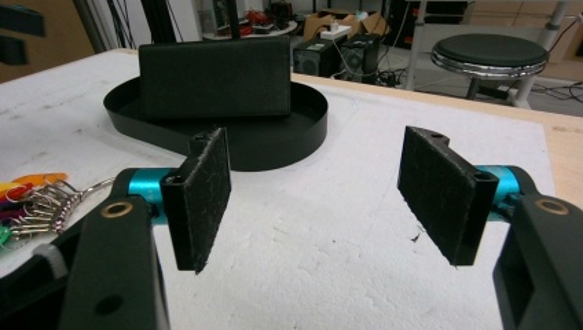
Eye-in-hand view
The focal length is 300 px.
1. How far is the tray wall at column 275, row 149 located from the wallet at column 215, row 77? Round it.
0.14 m
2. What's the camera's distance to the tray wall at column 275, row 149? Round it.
0.27 m
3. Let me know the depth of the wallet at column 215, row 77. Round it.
0.36 m
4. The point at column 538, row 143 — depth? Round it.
0.30 m
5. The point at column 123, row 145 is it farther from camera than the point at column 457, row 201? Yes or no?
yes
